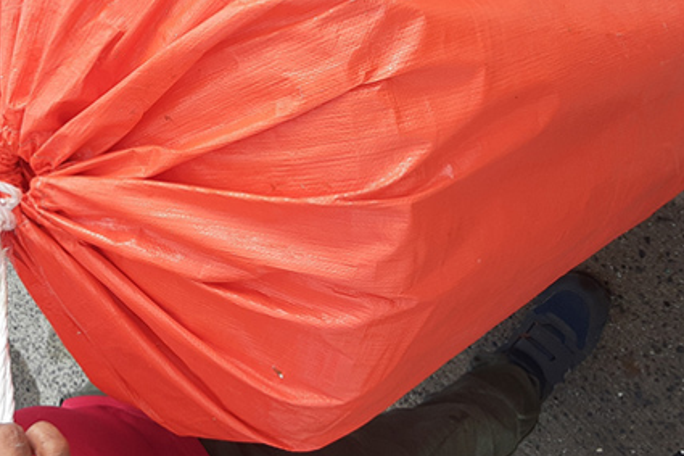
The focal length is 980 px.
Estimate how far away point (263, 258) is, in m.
0.940
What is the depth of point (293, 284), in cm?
96.1
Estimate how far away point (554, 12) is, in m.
0.997
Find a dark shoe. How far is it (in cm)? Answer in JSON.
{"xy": [560, 329], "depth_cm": 160.7}
